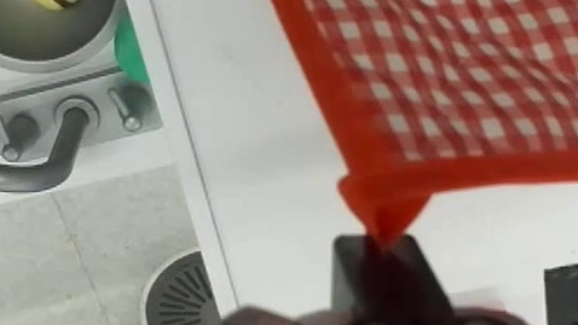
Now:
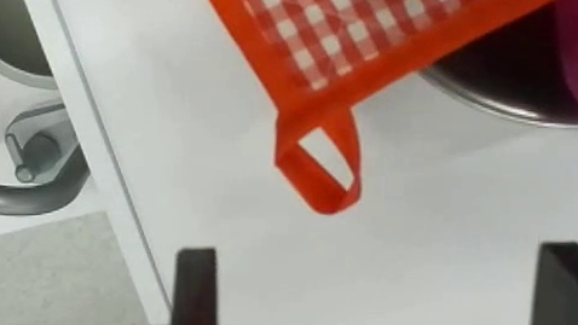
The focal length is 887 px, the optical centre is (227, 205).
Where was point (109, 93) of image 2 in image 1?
[194, 93]
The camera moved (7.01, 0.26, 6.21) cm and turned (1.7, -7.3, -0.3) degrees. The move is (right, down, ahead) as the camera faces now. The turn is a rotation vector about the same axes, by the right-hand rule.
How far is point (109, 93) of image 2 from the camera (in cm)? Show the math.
Same point in image 1: (194, 93)
Lens distortion: small
Corrected for the turn = (194, 93) rotated by (-1.7, 7.3, 0.3) degrees = (308, 119)
Parallax in x = 308 - 109 = 199 px
Pixels from centre = 308 - 227 = 81 px
Depth = (focal length * move right - pixels from centre * move ahead) / parallax = (887 * 7.01 - 81 * 6.21) / 199 = (6217.87 - 503.01) / 199 = 5714.86 / 199 = 28.7 cm
